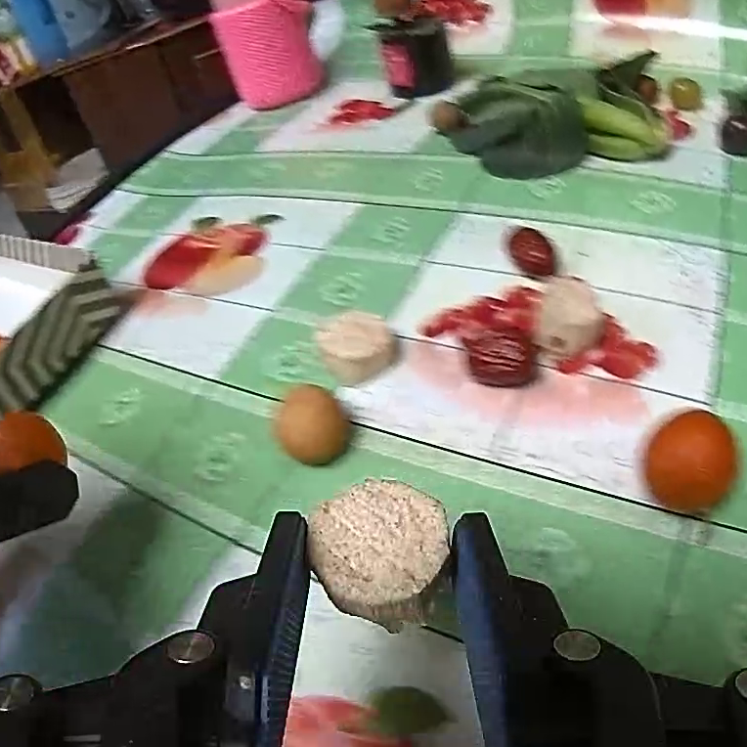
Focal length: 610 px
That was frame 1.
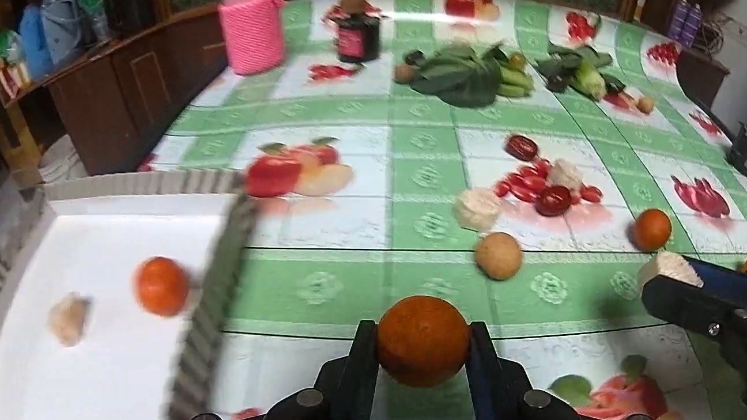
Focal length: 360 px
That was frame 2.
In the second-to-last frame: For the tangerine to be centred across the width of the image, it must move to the left.
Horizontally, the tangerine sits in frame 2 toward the left.
